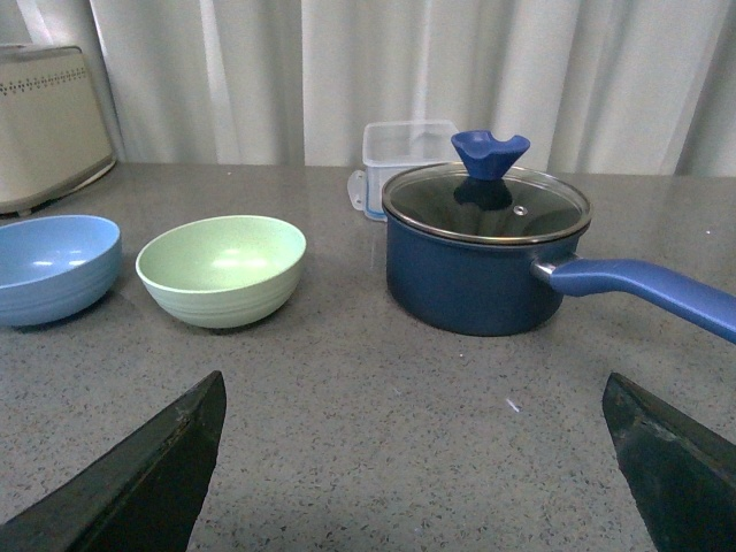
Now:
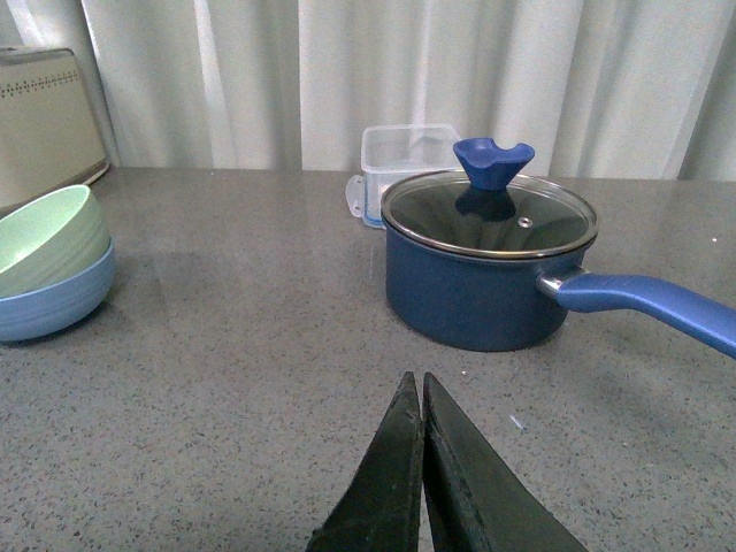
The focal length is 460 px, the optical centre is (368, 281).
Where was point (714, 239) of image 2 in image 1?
[708, 232]
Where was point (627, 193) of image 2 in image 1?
[624, 188]
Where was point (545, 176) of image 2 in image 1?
[543, 170]
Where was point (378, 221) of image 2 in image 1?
[380, 213]
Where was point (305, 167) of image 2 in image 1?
[308, 162]
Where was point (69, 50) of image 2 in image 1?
[77, 47]
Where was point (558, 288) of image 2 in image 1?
[551, 272]
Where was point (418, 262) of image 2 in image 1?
[417, 249]
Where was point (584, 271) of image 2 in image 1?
[578, 258]
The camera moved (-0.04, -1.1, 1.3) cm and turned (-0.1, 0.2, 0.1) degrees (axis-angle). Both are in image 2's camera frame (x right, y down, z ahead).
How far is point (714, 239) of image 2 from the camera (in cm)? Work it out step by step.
Same point in image 1: (708, 232)
Lens distortion: small
Corrected for the turn = (708, 232) rotated by (0.1, -0.2, -0.1) degrees = (706, 231)
Disparity in x = 706 − 714 = -8 px, too small to triangulate
Estimated depth ≈ 53.3 cm
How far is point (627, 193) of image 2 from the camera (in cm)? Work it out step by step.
Same point in image 1: (624, 188)
Lens distortion: small
Corrected for the turn = (624, 188) rotated by (0.1, -0.2, -0.1) degrees = (622, 187)
Disparity in y = 187 − 193 = -6 px, too small to triangulate
Estimated depth ≈ 65.8 cm
